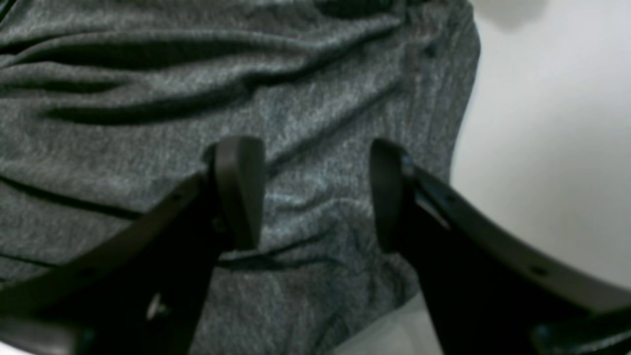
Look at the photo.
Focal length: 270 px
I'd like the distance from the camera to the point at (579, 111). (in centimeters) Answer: 18.6
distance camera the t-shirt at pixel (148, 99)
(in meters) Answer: 0.160
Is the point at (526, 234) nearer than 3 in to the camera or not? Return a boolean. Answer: false
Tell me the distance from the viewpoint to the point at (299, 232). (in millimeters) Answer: 162
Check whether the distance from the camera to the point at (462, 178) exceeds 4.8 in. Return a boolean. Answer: true
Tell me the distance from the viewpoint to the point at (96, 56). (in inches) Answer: 7.0
